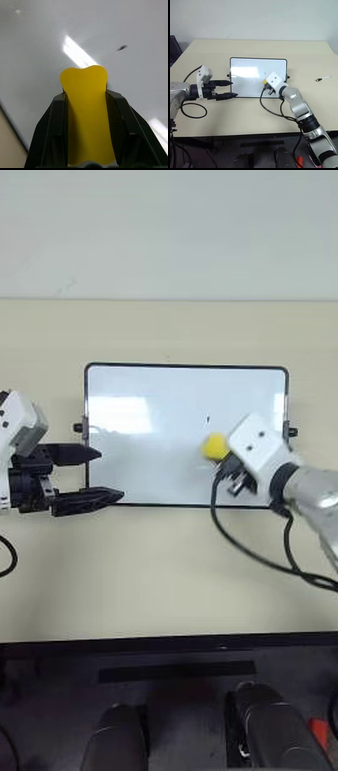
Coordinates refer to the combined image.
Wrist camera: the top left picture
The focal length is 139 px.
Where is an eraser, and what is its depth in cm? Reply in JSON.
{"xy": [85, 81], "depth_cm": 9.7}
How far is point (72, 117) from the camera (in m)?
0.089
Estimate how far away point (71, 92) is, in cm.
9.4
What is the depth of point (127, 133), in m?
0.062
